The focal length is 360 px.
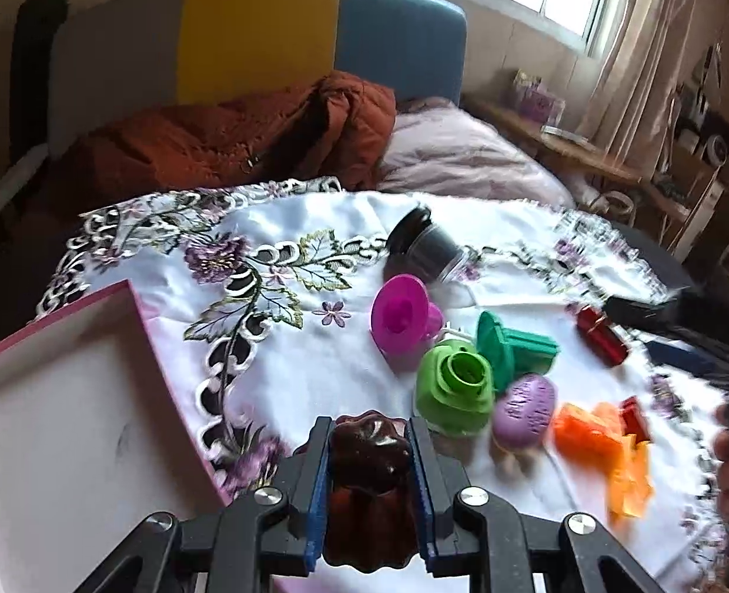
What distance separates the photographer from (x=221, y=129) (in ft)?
1.965

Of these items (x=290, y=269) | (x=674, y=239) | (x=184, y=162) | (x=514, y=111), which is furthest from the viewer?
(x=674, y=239)

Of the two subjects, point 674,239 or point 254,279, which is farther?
point 674,239

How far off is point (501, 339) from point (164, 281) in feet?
0.901

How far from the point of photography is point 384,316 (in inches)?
10.40

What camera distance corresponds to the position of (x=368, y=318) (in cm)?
28.3

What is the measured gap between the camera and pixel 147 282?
0.884ft

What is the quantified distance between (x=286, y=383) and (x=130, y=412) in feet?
0.349

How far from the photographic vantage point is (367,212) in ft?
1.324

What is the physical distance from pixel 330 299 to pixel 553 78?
1.541 m

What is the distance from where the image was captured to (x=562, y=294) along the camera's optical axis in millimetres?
367

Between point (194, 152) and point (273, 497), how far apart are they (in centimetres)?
63.7

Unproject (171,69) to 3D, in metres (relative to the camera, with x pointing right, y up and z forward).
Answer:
(-0.441, 0.538, 0.628)

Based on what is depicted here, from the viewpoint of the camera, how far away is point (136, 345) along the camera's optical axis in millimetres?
220

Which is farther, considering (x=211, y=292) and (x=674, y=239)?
(x=674, y=239)

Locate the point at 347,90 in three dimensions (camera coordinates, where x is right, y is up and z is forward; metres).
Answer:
(-0.033, 0.398, 0.615)

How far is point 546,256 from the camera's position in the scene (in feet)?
1.370

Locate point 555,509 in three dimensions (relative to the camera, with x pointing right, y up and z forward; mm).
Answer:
(127, -137, 184)

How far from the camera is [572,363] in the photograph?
0.292m

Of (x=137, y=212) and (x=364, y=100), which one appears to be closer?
(x=137, y=212)

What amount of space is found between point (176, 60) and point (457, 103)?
74.8cm

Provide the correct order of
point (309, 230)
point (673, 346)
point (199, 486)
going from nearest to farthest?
point (199, 486), point (673, 346), point (309, 230)

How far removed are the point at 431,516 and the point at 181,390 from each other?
7.91 inches
